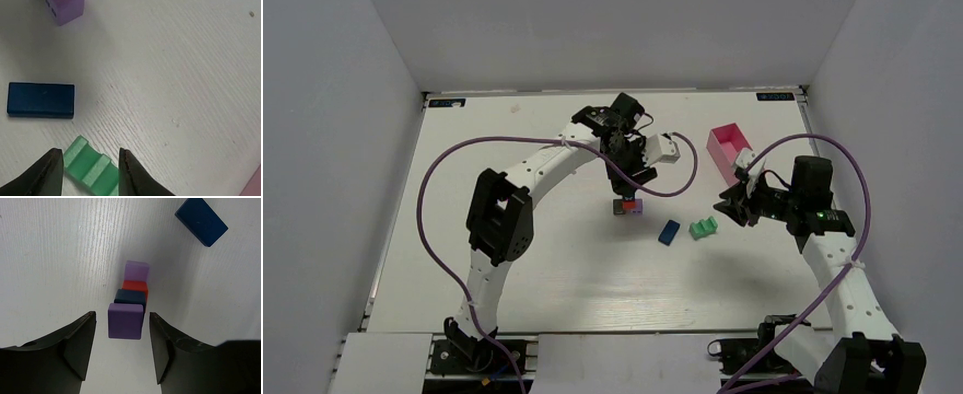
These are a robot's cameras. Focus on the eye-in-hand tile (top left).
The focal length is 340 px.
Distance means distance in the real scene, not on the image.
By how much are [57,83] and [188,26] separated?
152 mm

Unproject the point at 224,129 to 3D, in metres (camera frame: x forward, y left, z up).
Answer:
(0.344, -0.093, -0.031)

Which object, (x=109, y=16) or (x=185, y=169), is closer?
(x=185, y=169)

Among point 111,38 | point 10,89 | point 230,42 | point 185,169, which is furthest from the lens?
point 230,42

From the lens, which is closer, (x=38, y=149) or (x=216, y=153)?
(x=38, y=149)

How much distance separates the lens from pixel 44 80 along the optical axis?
325 millimetres

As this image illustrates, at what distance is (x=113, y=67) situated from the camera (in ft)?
1.12

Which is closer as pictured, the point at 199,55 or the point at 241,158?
the point at 241,158

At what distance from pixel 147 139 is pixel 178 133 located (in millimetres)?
32

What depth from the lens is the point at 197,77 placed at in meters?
0.36

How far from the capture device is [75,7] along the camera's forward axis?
1.093 feet

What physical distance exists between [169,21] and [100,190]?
0.636 ft

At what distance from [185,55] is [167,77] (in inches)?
1.26

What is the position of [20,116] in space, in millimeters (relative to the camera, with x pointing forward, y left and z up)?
(307, 101, -17)

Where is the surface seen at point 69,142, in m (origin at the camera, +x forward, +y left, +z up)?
(0.310, 0.057, -0.041)

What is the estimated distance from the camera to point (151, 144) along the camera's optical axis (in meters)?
0.33

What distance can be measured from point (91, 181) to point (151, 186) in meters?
0.18

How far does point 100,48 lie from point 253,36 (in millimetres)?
169

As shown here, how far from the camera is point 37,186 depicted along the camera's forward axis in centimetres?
9.7

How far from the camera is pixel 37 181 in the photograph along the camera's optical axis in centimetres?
10.2

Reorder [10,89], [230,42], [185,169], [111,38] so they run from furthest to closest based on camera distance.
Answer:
[230,42] → [111,38] → [185,169] → [10,89]

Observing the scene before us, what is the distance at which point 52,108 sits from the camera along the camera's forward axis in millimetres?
304

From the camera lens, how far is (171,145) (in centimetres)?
32.8
